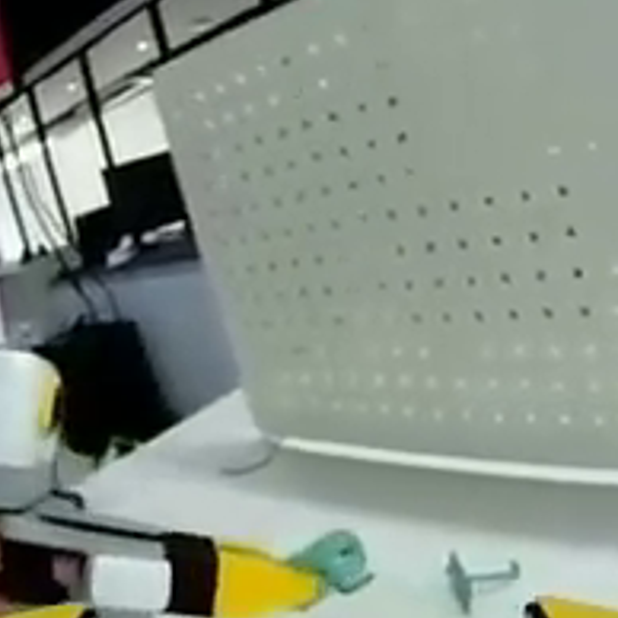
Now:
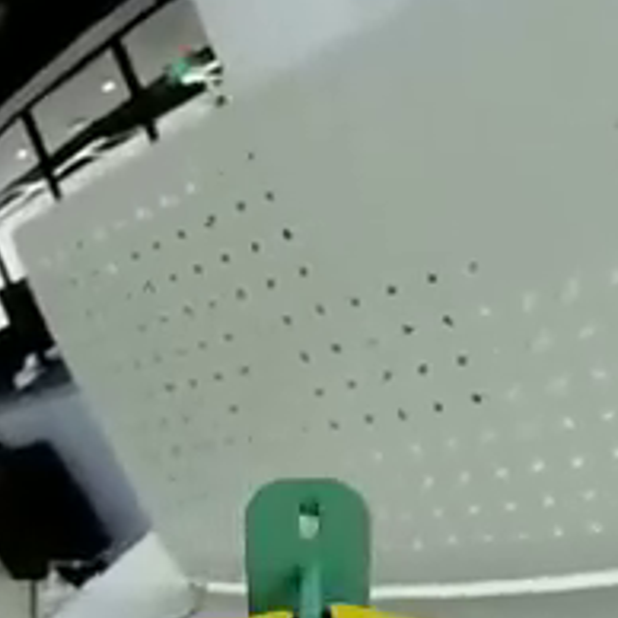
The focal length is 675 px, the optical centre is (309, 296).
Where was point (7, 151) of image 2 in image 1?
[128, 41]
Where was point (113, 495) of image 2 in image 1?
[189, 377]
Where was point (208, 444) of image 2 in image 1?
[312, 292]
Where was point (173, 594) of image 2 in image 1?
[246, 445]
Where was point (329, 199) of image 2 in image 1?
[470, 63]
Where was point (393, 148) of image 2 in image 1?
[535, 23]
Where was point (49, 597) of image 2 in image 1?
[103, 473]
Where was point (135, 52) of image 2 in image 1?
out of view
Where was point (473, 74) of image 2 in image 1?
out of view
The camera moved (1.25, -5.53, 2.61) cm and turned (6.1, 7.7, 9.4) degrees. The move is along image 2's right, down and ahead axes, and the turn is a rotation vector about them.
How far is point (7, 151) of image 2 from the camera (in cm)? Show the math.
In image 1: (128, 41)
Lens distortion: too large to triangulate
Depth ≈ 473.2 cm
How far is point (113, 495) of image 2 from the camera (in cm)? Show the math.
In image 1: (189, 377)
Lens distortion: too large to triangulate
Depth ≈ 247.5 cm
